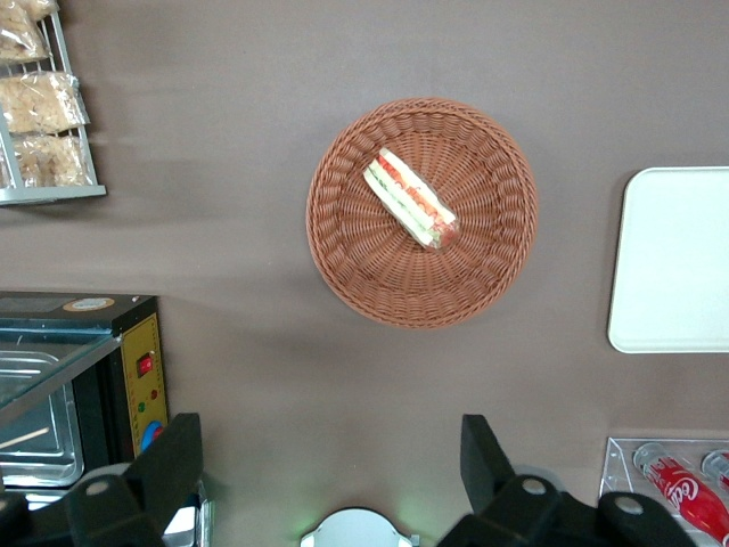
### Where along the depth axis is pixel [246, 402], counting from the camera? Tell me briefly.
Maybe 685mm.

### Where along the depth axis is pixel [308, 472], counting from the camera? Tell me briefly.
Maybe 710mm.

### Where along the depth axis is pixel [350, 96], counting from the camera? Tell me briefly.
Maybe 578mm.

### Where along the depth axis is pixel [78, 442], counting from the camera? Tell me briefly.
Maybe 573mm.

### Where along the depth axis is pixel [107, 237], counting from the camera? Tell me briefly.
Maybe 631mm.

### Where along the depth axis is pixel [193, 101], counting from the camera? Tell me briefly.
Maybe 585mm.

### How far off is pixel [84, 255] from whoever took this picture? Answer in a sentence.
That's 638mm.

